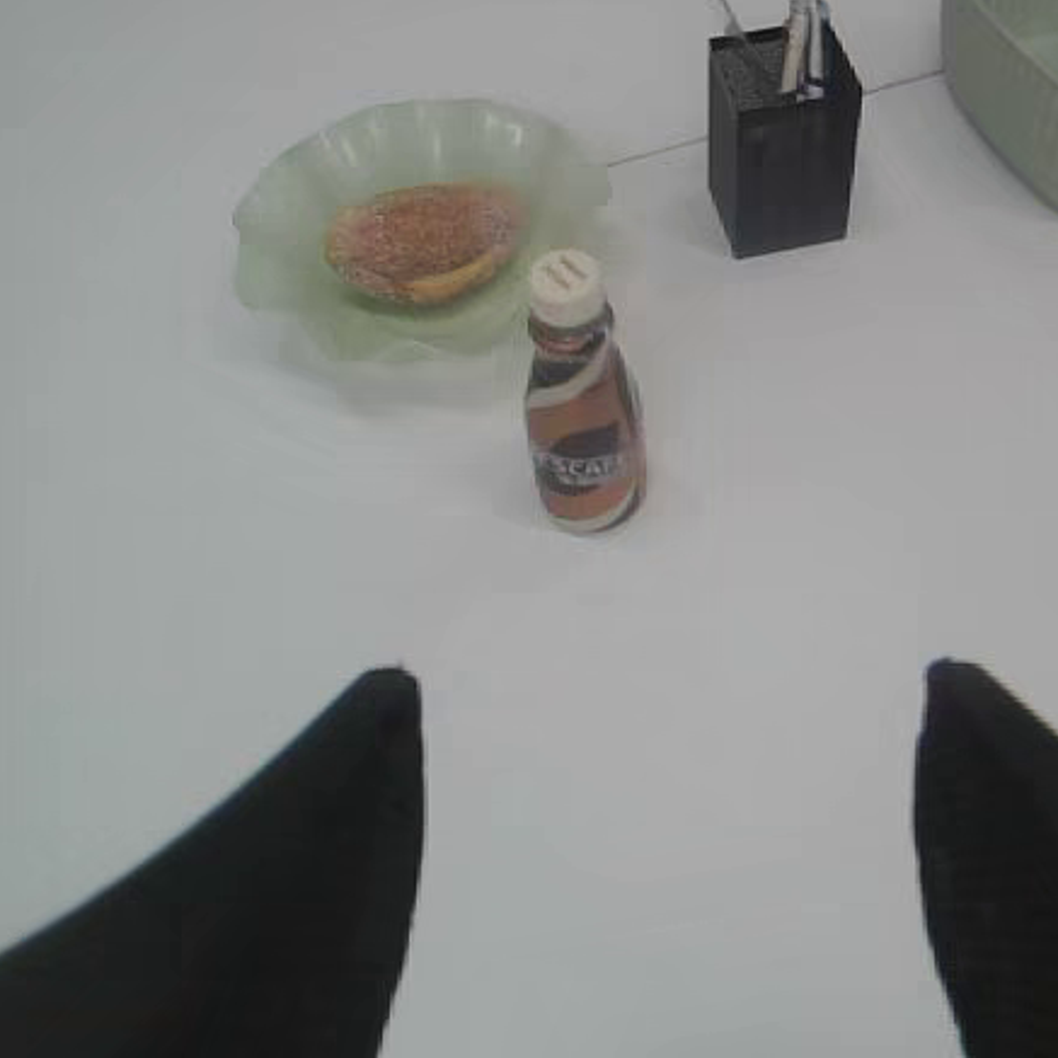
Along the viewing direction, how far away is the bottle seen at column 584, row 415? The bottle seen at column 584, row 415 has a depth from the camera of 21.1 in.
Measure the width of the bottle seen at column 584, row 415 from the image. The physical width of the bottle seen at column 584, row 415 comes out to 1.9 in.
